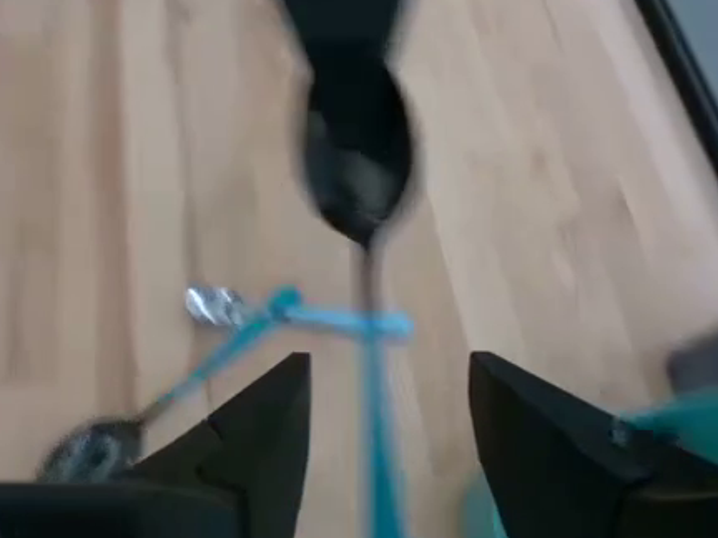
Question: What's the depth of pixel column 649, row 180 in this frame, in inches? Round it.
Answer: 20

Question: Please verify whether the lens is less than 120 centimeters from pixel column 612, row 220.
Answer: yes

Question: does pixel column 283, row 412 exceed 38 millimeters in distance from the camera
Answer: yes

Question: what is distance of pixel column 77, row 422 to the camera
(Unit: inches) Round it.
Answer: 13

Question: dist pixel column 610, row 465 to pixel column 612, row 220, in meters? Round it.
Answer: 0.47

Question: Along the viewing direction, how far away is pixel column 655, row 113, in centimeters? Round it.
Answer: 55

